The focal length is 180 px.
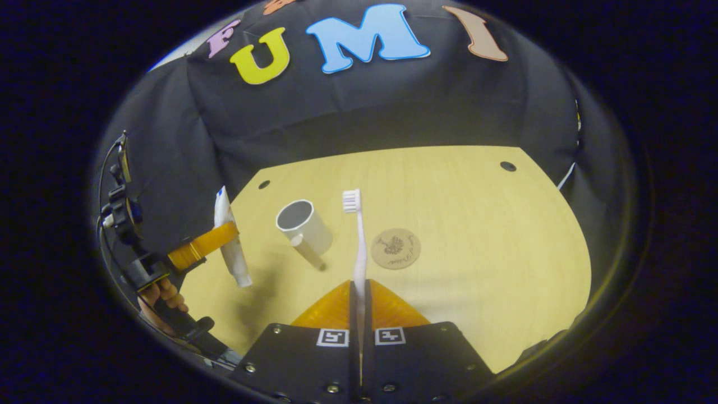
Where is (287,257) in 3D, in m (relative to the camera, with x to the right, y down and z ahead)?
(-0.154, 0.122, 0.353)

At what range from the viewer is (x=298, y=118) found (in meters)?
0.594

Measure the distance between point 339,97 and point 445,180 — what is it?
45.2 centimetres

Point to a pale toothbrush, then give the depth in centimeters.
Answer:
[361, 259], 15.2 centimeters

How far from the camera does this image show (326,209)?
44.6 centimetres

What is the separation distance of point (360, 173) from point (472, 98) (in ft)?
1.497

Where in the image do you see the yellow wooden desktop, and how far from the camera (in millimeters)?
(477, 224), 310 millimeters

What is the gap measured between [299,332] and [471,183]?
48.1 cm

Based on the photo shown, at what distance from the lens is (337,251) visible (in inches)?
13.48

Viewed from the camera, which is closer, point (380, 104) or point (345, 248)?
point (345, 248)

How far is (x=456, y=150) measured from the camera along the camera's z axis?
53.0cm

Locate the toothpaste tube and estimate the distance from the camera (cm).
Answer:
(235, 260), 20.5 cm

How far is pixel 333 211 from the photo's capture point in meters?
0.434

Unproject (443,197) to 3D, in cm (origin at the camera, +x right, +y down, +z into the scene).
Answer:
(19.4, -2.4, 38.7)

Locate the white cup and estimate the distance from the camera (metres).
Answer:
(305, 226), 0.287 metres

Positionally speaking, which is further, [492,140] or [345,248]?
[492,140]

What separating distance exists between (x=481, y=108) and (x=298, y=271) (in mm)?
704

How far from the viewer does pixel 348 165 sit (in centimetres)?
60.2

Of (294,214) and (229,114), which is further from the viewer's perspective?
(229,114)

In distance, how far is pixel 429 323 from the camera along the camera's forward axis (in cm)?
7.5

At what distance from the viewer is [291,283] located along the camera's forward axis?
302mm

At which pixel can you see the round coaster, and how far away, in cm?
(396,248), 31.5 cm
